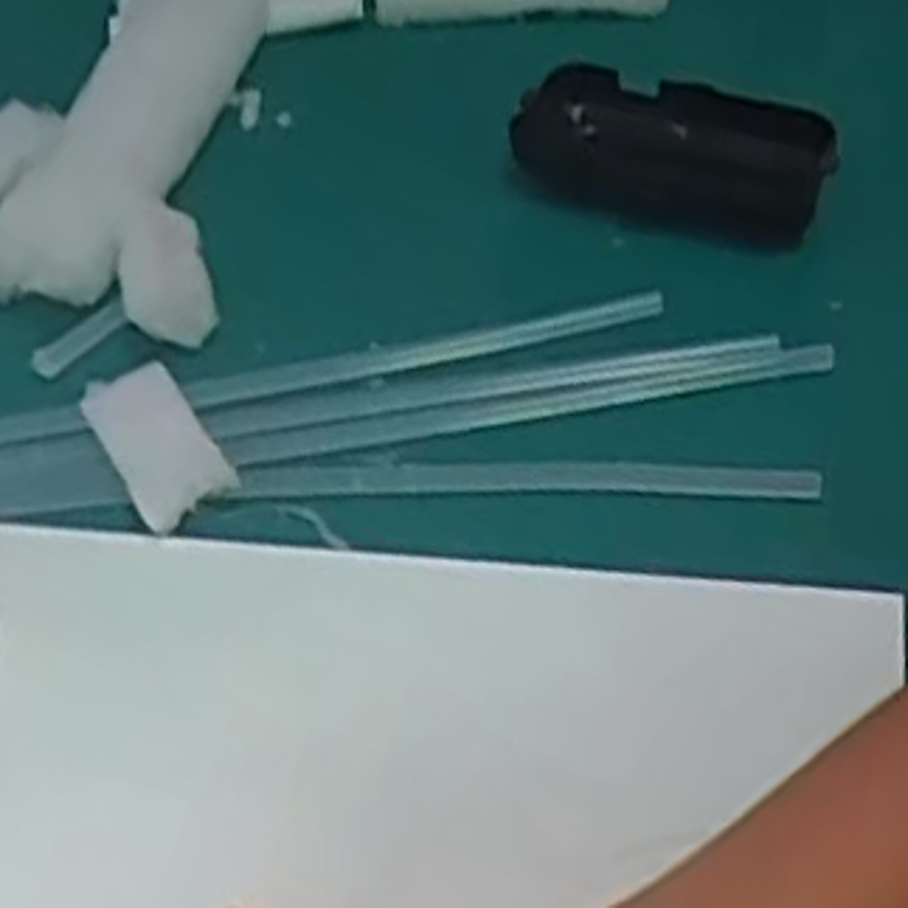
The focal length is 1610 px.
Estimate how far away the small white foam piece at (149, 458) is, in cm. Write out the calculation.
Endpoints: (91, 384), (181, 520)
Physical size ≈ 4.8 cm
Size in the image = sqrt((181 - 91)^2 + (520 - 384)^2) = 163 px
Distance from the camera = focal length * physical size / size in the image = 1610 * 4.8 / 163 = 47.4 cm
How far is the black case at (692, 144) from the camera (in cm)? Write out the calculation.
Endpoints: (509, 122), (822, 187)
Physical size ≈ 11.5 cm
Size in the image = sqrt((822 - 509)^2 + (187 - 122)^2) = 320 px
Distance from the camera = focal length * physical size / size in the image = 1610 * 11.5 / 320 = 57.9 cm
